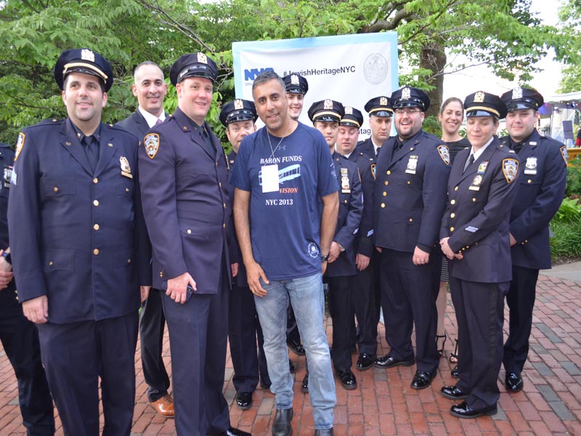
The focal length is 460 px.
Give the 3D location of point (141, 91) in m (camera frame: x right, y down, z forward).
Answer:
(-1.14, -0.97, 3.54)

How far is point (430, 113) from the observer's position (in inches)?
389

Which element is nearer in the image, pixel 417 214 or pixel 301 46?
pixel 417 214

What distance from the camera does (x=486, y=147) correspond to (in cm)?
328

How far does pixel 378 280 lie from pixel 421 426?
1.40 meters

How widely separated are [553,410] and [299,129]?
2714mm

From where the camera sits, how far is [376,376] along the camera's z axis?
395cm

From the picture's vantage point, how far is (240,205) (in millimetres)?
2973

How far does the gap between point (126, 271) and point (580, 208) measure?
833 centimetres

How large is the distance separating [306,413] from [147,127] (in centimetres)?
243

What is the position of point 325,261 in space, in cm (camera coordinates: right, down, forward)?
(25, 31, 322)

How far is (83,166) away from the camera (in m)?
2.46

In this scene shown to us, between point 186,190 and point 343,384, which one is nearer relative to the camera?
point 186,190

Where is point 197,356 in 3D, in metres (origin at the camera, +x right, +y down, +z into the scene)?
(-0.54, 0.81, 2.70)

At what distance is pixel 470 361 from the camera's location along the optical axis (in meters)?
3.46

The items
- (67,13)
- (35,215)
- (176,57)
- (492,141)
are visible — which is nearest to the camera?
(35,215)

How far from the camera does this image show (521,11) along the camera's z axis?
1262 centimetres

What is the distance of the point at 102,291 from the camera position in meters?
2.50

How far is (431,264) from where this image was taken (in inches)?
149

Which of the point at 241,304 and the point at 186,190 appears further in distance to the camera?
the point at 241,304

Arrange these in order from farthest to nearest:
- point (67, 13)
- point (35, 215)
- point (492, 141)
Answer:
point (67, 13) > point (492, 141) > point (35, 215)

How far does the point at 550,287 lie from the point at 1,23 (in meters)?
7.44

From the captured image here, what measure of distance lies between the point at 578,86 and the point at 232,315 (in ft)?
124
